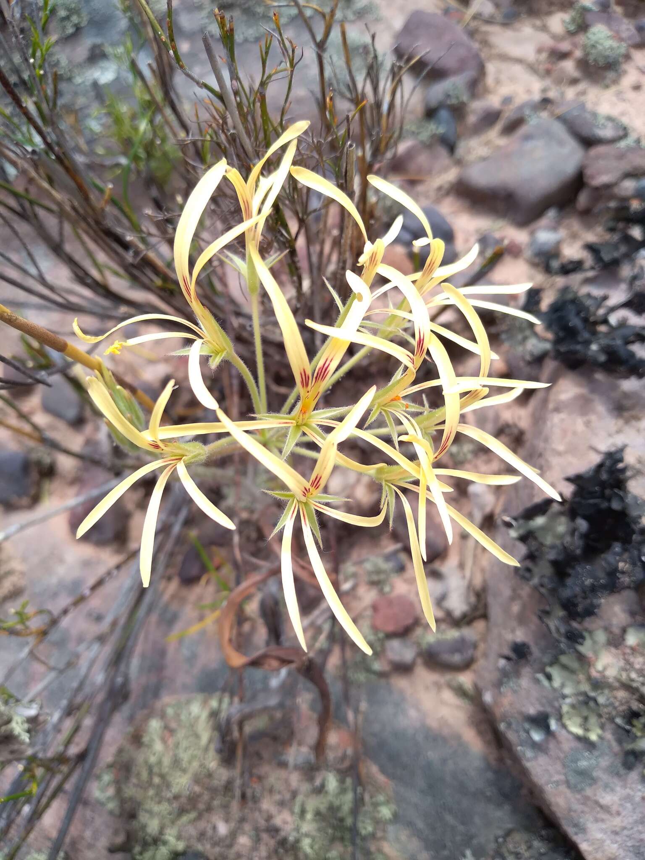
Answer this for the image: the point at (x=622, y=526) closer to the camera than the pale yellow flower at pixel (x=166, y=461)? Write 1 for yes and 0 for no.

0

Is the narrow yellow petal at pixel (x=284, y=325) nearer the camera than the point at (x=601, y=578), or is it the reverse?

Should be the narrow yellow petal at pixel (x=284, y=325).

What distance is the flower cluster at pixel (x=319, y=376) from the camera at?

Depth: 11.9 centimetres.

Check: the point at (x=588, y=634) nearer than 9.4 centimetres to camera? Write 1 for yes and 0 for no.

0

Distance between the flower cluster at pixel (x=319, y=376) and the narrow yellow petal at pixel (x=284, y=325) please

About 1.3 centimetres.

